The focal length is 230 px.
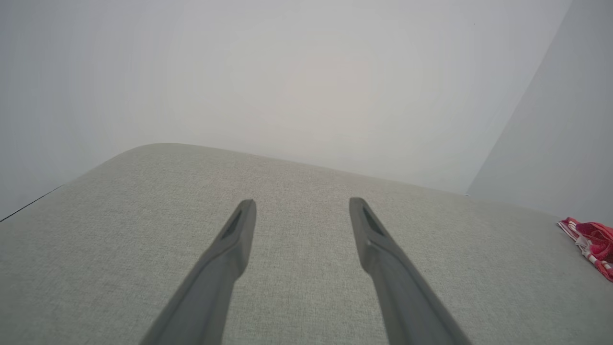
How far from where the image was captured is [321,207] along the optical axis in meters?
0.346

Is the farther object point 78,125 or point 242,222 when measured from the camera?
point 78,125

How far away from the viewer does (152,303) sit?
19.4cm

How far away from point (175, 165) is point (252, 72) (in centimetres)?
34.9

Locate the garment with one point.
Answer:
(591, 242)

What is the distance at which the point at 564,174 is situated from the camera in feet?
2.463

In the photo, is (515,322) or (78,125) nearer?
(515,322)

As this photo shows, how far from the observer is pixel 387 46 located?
573mm

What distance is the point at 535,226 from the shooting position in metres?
0.439

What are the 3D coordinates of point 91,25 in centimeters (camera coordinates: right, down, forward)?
(-54.9, -40.5, 56.0)

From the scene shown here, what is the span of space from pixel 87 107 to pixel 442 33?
0.998 m

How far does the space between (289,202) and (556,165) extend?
36.97 inches

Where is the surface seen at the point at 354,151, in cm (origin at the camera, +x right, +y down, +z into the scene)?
(14.6, -9.7, 71.1)

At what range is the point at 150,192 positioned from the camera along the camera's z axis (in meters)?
0.316

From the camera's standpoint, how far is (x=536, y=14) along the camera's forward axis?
0.527 m

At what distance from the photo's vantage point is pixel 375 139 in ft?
2.264

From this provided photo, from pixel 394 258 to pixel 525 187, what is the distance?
102.1 cm

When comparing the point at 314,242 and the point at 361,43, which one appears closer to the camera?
the point at 314,242
